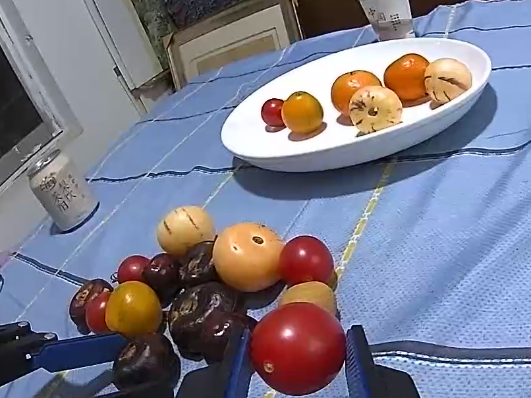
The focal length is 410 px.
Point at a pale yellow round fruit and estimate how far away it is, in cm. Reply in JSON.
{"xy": [184, 227], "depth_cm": 26.7}
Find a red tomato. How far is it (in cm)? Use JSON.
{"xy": [298, 343], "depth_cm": 11.2}
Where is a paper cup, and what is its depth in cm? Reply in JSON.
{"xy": [386, 7], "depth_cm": 47.1}
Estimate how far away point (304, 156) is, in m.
0.274
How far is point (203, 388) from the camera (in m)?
0.089
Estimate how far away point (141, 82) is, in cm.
157.2
